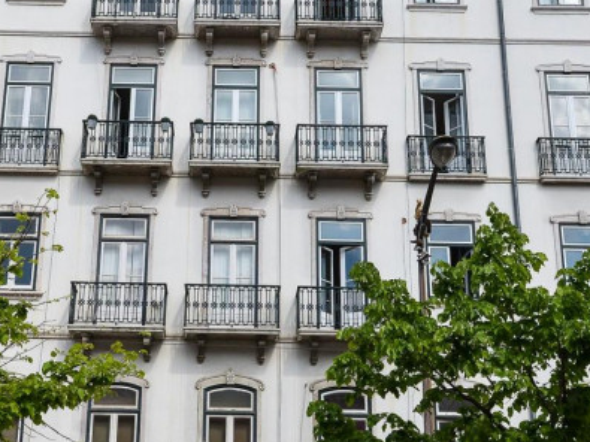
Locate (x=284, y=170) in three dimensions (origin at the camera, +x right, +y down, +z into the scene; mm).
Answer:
(-257, -1115, 22255)

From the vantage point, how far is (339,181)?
2211 cm

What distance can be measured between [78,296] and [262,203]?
4.55 meters

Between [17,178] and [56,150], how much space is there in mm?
1076

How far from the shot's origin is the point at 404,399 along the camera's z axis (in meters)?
20.0

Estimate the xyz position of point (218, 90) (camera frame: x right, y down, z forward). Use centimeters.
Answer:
(-180, -303, 2303)

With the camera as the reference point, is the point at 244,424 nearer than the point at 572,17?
Yes

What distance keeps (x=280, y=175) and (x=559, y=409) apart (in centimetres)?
1165

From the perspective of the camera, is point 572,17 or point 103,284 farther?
point 572,17

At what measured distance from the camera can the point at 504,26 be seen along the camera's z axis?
24015 millimetres

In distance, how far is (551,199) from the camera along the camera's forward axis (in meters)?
22.4

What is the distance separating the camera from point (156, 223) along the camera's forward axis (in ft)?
70.8

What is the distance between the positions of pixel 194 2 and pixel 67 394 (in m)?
13.4

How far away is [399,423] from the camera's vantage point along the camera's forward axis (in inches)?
474

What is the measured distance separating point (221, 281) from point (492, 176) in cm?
656

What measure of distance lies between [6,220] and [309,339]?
7210 millimetres

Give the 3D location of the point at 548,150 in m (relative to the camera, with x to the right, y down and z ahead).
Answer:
(5.67, -1.57, 22.65)

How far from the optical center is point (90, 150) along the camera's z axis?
21641mm

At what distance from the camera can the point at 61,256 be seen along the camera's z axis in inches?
830

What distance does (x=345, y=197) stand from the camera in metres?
22.1
